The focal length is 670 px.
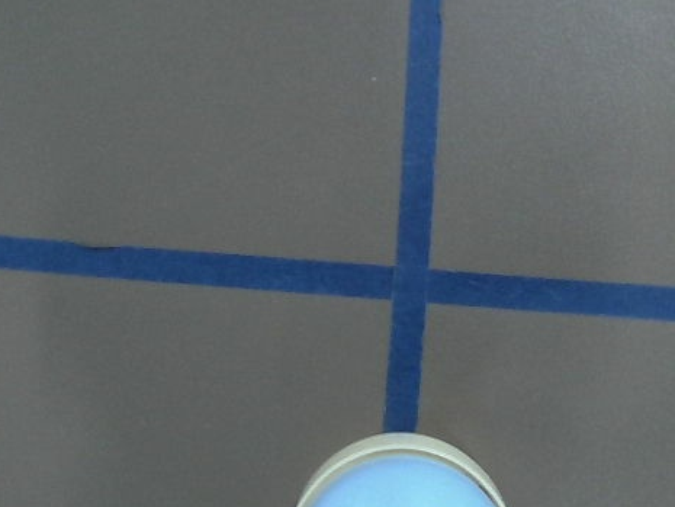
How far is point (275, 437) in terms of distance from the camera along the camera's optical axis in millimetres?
199

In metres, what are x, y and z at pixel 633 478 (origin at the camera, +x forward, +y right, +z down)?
(0.189, 0.086, 0.065)

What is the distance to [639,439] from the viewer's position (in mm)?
189

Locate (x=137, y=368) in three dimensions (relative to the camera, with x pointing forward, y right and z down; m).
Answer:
(0.203, -0.060, 0.034)

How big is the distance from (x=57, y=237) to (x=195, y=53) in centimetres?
6.9

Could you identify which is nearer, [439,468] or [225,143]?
[439,468]

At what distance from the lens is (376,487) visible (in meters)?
0.17

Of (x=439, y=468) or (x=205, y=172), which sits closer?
(x=439, y=468)

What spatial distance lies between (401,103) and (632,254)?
0.08 metres

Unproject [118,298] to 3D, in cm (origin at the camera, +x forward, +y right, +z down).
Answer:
(20.5, -6.5, 1.4)

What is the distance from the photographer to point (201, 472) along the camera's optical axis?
0.20 meters

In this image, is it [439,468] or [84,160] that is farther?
[84,160]

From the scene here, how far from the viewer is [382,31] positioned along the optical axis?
20.2 cm

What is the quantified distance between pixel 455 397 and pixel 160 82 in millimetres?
129

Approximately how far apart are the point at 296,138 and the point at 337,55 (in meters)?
0.03

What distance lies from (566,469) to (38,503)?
0.16 m

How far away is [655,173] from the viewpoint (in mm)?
192

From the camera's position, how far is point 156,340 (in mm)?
203

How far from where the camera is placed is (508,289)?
19.5 centimetres

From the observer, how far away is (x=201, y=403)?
0.660 feet

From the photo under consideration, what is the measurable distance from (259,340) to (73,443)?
64 mm
